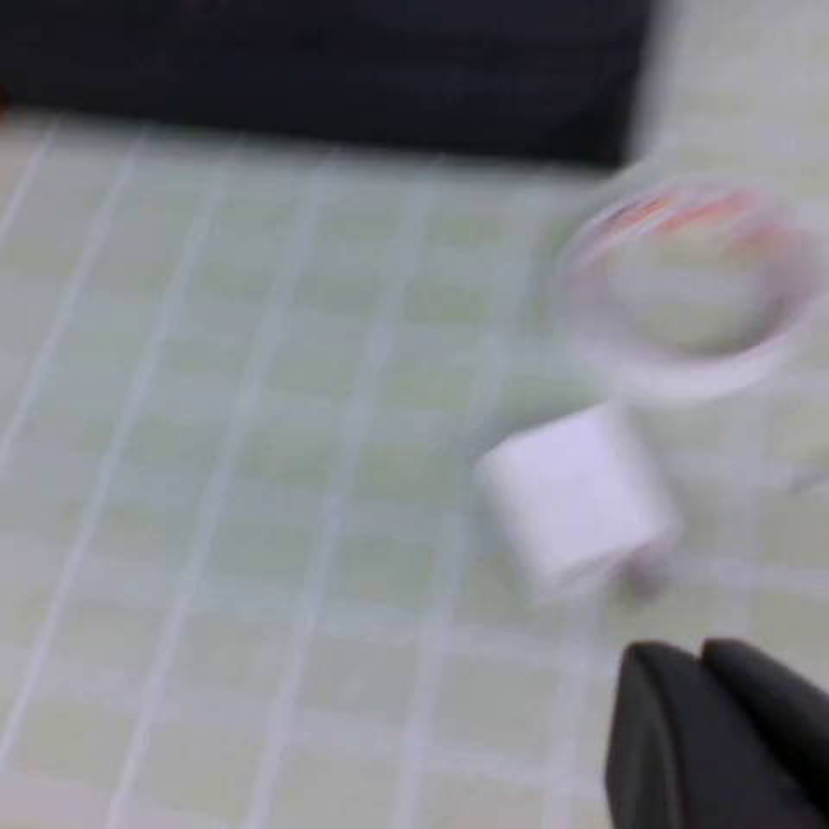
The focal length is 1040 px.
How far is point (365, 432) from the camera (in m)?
0.450
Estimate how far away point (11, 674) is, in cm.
42.0
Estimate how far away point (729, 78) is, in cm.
51.8
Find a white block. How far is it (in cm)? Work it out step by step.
Pixel: (581, 501)
Endpoints: (544, 425), (615, 573)
Apparent size = √((615 - 544)² + (573 - 425)²) = 164 px
True size ≈ 6.1 cm
Distance = focal length × true size / apparent size = 1040 × 6.1 / 164 = 38.7 cm
